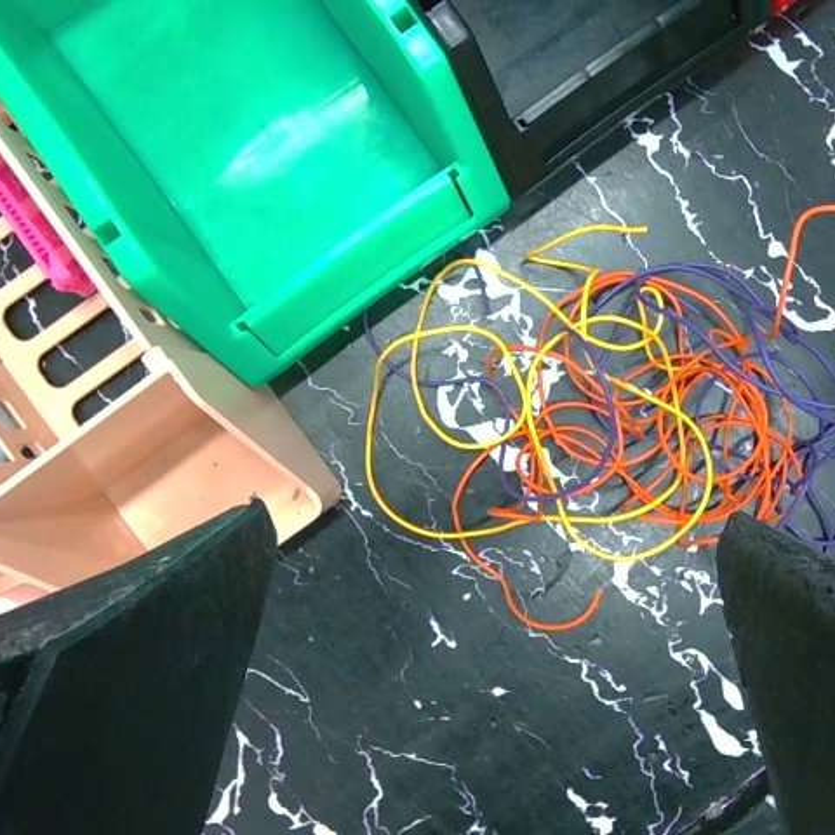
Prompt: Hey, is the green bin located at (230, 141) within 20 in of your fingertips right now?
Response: yes

